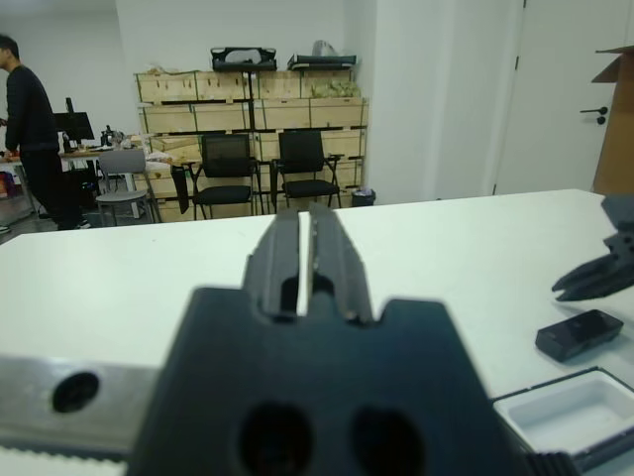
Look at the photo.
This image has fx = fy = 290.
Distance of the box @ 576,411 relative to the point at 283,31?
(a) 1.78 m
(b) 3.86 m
b
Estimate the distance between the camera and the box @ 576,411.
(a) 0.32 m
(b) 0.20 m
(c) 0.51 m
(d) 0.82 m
b
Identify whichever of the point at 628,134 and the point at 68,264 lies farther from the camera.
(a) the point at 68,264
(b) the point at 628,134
b
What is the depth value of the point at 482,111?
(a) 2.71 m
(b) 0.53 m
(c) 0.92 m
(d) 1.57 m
a
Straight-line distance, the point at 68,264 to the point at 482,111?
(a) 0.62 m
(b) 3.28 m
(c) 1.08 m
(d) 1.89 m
b
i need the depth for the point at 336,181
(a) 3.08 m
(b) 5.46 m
a
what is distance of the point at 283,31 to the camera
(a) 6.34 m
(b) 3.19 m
b
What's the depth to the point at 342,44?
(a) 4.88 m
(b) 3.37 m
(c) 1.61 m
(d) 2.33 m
b
